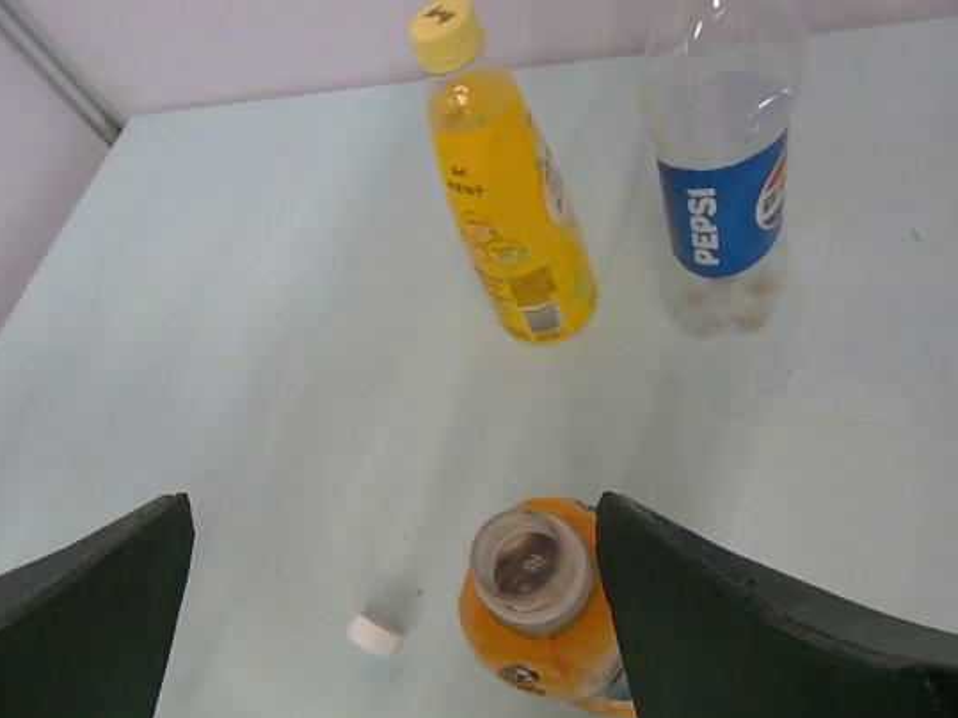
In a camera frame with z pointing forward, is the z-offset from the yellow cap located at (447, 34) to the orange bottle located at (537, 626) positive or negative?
Negative.
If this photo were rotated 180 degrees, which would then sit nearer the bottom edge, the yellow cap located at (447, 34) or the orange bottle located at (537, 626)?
The yellow cap.
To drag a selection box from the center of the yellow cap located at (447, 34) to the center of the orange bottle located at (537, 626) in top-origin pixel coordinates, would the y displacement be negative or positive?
Positive.
